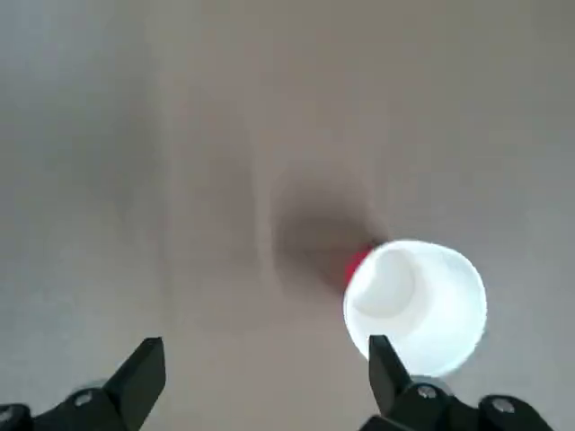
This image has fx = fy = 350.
Is the gripper going to be short of the red cup at (x=415, y=308) even after moving 210 millimetres in the direction it points? Return a boolean.
False

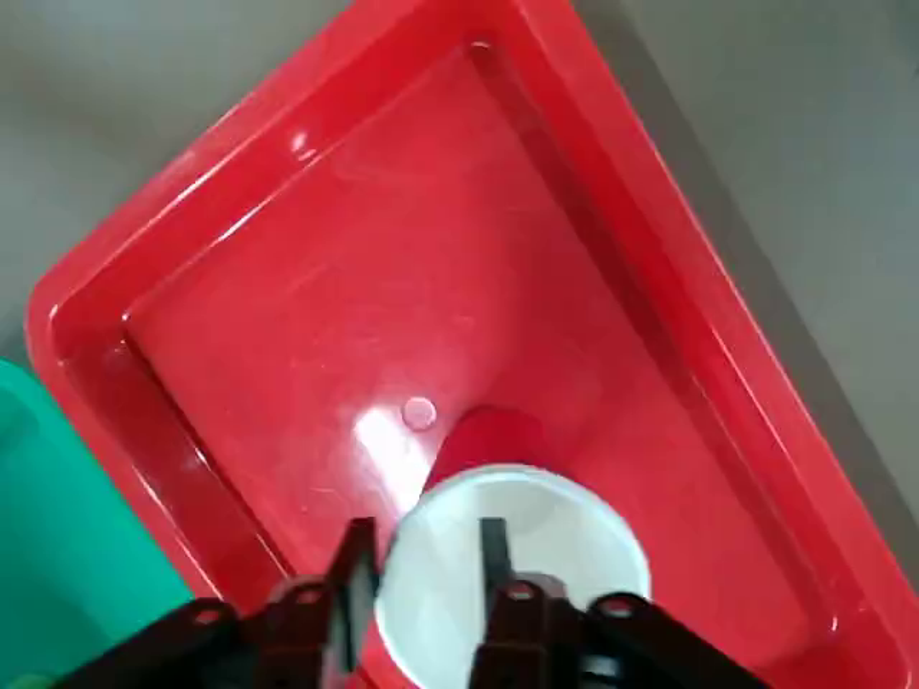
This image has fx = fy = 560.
Is the gripper going to be short of the red tray at (x=358, y=286) even after moving 200 millimetres in the direction it points? Return a boolean.
False

